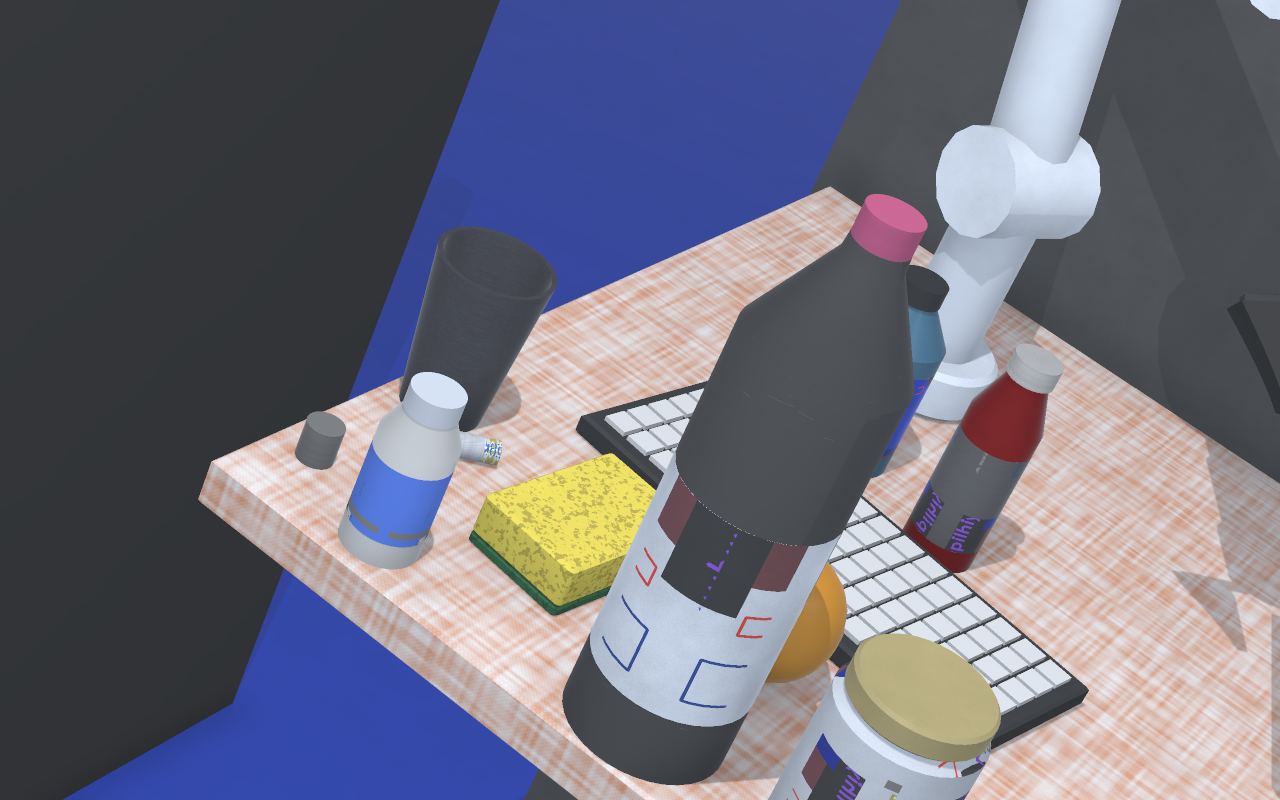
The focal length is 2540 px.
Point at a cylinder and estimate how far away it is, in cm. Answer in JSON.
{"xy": [320, 440], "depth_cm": 134.1}
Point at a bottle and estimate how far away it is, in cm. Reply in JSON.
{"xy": [751, 507], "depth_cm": 115.6}
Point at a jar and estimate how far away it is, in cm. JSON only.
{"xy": [895, 727], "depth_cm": 116.5}
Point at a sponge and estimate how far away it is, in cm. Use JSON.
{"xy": [565, 530], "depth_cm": 133.2}
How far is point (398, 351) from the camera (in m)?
3.005
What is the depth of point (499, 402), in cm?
147.1
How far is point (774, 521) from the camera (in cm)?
115.8
